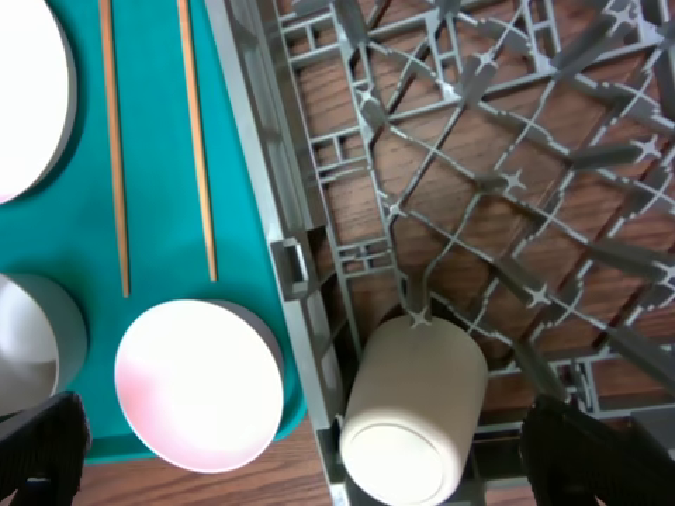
Tell me the distance from the viewpoint to the point at (533, 312).
Looking through the camera, the point at (533, 312) is about 11.7 inches away.
Check whether the distance from the camera to the point at (11, 427) is below 1.5 inches. Write 1 for yes and 0 for no.
0
does the camera sit more than 7 inches from the point at (211, 191)
Write 1 for yes and 0 for no.
1
Depth of the point at (303, 339) from the viewer?
Relative to the camera, the point at (303, 339) sits at a depth of 8.6 inches.
Is the point at (671, 61) more distant from the camera than 4.6 inches? Write 1 for yes and 0 for no.
1
Guess how far the point at (110, 182) is from the lens.
The point at (110, 182) is at a depth of 13.1 inches.
How far does the camera sit from the point at (453, 249)?
From the viewpoint of this photo, the point at (453, 249) is 11.9 inches away.
